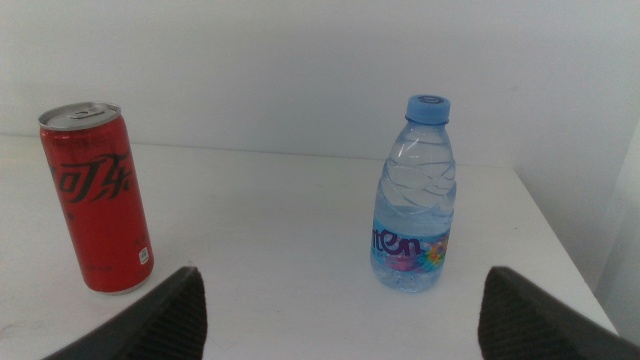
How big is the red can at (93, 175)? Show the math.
True size ~ 15.3 cm
Edges: (76, 104), (123, 292)
Size in the image = sqrt((123 - 76)**2 + (292 - 104)**2) = 194 px
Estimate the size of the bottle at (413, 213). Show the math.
True size ~ 16.2 cm
Edges: (404, 290), (428, 95)
Size in the image = sqrt((428 - 404)**2 + (290 - 95)**2) = 196 px
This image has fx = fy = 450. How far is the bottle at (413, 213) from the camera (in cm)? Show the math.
Distance from the camera = focal length * true size / size in the image = 450 * 16.2 / 196 = 37.2 cm
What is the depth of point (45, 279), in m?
0.39
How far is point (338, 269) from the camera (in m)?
0.41
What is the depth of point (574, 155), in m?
0.62
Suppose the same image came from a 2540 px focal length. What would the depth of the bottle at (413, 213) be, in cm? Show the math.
Distance from the camera = focal length * true size / size in the image = 2540 * 16.2 / 196 = 209.9 cm
